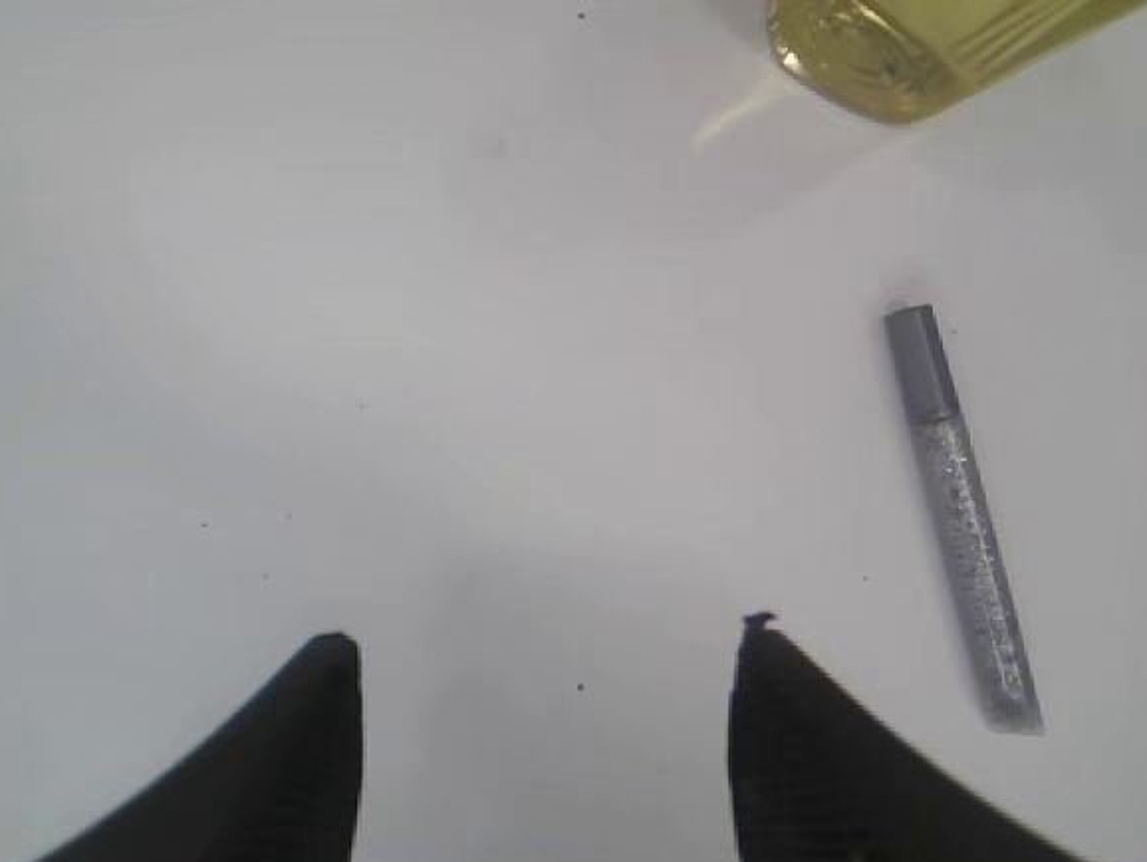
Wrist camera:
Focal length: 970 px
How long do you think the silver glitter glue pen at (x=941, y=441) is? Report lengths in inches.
4.9 inches
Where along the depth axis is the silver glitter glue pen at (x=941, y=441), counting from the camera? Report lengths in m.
0.276 meters
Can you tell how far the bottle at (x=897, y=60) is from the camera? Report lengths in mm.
255 millimeters
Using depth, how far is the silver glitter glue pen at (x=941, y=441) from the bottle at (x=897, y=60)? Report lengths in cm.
10.3 centimeters
